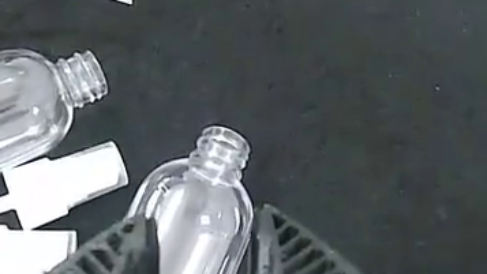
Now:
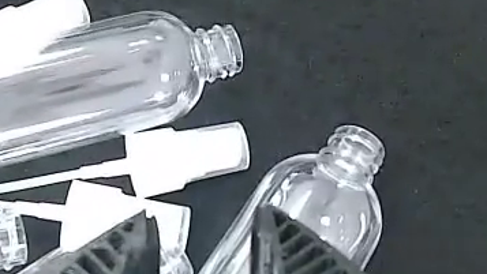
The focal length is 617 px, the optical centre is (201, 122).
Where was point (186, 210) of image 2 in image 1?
[72, 234]
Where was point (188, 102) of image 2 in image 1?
[61, 131]
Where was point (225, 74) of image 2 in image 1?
[93, 98]
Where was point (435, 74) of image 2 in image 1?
[295, 65]
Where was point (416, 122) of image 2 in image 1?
[282, 112]
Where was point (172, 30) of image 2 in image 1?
[34, 65]
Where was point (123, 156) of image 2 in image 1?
[4, 192]
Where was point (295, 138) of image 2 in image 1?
[171, 146]
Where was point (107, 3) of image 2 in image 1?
out of view
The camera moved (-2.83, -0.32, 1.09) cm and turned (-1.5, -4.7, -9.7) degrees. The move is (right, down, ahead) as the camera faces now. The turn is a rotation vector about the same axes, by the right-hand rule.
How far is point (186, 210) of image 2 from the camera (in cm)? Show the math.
Match in image 1: (72, 234)
Lens distortion: small
Without the rotation = (72, 234) rotated by (1.5, 4.7, 9.7) degrees = (109, 197)
Disparity in x = 109 - 186 = -77 px
Pixels from centre = 109 - 201 = -92 px
Depth = (focal length * move right - pixels from centre * move ahead) / disparity = (617 * (-2.83) - (-92) * 1.09) / (-77) = (-1746.11 - (-100.28)) / (-77) = -1645.83 / (-77) = 21.4 cm
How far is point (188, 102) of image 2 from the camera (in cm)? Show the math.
Match in image 1: (61, 131)
Lens distortion: small
Without the rotation = (61, 131) rotated by (1.5, 4.7, 9.7) degrees = (115, 96)
Disparity in x = 115 - 188 = -73 px
Pixels from centre = 115 - 201 = -86 px
Depth = (focal length * move right - pixels from centre * move ahead) / disparity = (617 * (-2.83) - (-86) * 1.09) / (-73) = (-1746.11 - (-93.74)) / (-73) = -1652.37 / (-73) = 22.6 cm
